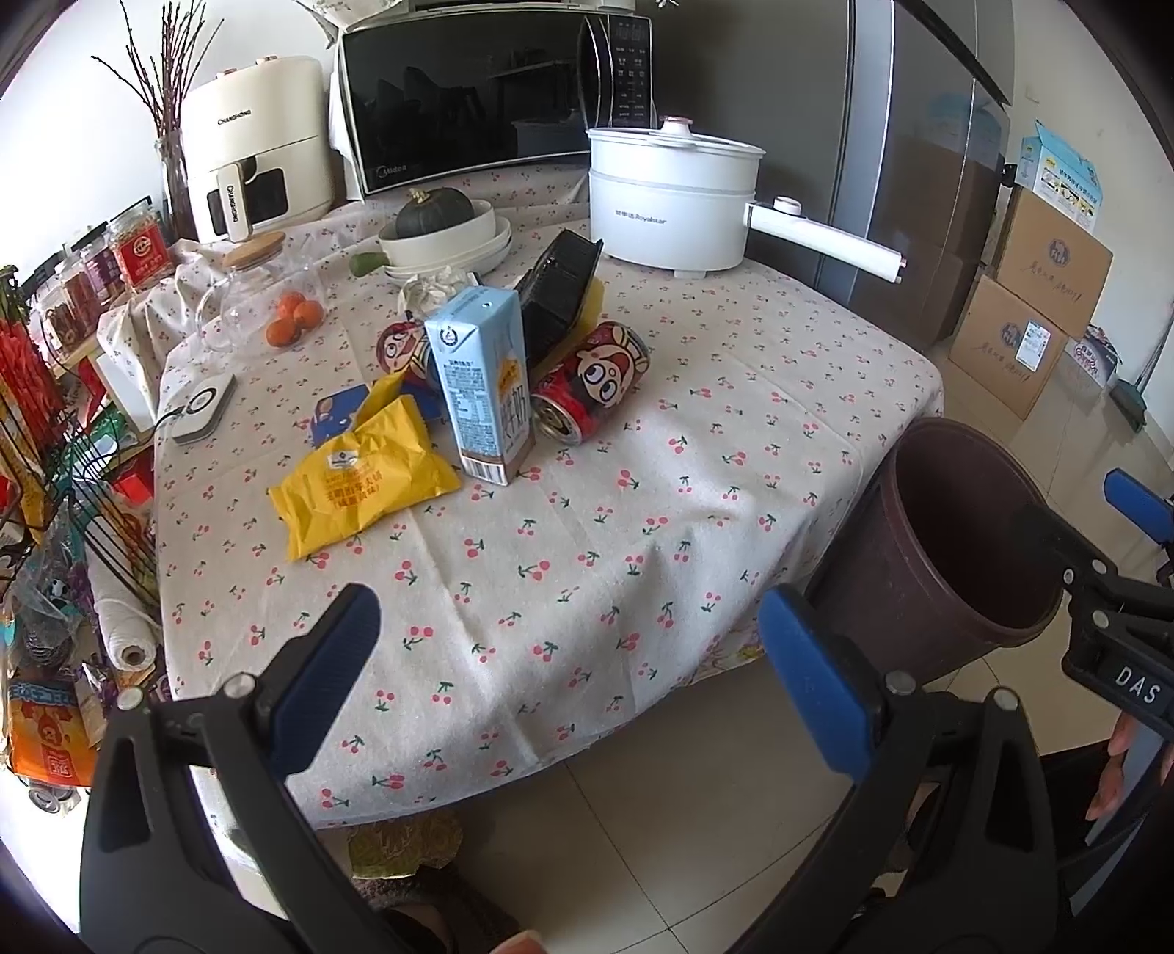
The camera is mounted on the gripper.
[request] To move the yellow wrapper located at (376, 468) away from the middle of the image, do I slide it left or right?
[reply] left
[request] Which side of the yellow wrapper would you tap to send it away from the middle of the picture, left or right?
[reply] right
